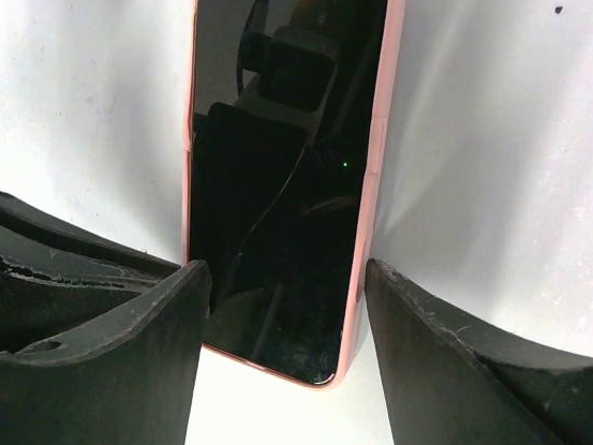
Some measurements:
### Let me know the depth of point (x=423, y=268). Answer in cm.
I'd say 14.4 cm.

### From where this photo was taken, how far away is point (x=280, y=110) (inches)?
Somewhere near 5.6 in.

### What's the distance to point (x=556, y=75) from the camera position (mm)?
119 mm.

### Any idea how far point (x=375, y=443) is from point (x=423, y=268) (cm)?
Estimated: 7.5 cm.

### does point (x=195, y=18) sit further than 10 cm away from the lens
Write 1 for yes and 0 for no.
1

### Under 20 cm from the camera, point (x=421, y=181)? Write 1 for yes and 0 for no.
1

